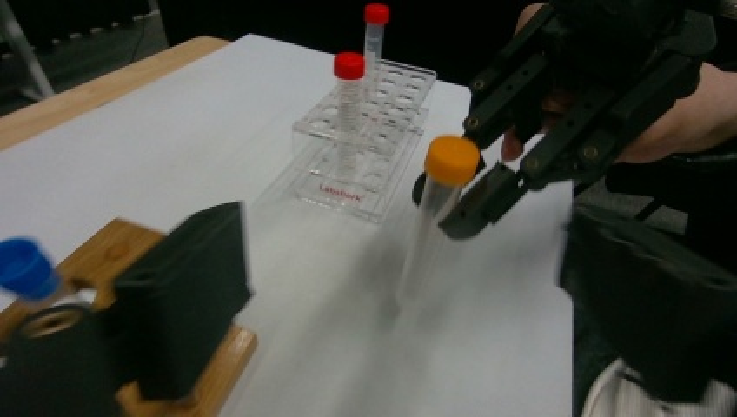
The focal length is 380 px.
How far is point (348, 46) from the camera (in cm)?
104.5
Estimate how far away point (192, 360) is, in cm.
7.3
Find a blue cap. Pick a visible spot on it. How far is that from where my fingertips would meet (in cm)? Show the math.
Where the fingertips would meet: at (400, 234), depth ≈ 11.4 cm
Blue cap: at (28, 278), depth ≈ 12.1 cm
Forward = object depth − fingertip depth = 12.1 − 11.4 = 0.7 cm
Right of the fingertips ≈ -11.9 cm
Down from the fingertips ≈ 1.5 cm
Straight-line distance = √(forward² + right² + down²) = √(0.7² + (-11.9)² + 1.5²) = 12.0 cm
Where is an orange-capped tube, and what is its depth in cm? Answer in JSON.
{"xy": [454, 155], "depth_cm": 15.0}
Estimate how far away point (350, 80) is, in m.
0.252
